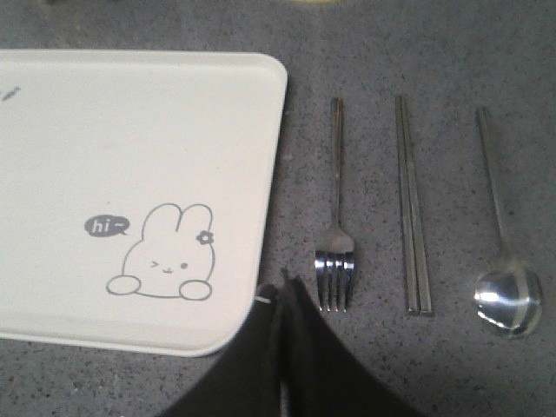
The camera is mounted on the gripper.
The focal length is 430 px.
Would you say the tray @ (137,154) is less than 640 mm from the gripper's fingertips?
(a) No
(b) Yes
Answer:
(b) Yes
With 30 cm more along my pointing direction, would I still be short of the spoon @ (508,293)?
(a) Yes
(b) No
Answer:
(b) No
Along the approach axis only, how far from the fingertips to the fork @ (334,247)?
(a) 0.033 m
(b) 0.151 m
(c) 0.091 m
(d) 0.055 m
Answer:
(b) 0.151 m
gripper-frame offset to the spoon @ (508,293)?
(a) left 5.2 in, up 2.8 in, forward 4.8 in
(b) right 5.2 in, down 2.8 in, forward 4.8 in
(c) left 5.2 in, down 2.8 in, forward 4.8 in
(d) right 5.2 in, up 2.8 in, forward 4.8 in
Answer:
(b) right 5.2 in, down 2.8 in, forward 4.8 in
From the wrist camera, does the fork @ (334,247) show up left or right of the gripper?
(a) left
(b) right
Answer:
(b) right
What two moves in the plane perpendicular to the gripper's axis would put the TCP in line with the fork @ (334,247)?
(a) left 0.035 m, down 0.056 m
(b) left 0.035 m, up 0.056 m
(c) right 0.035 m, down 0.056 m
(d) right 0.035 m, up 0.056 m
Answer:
(c) right 0.035 m, down 0.056 m
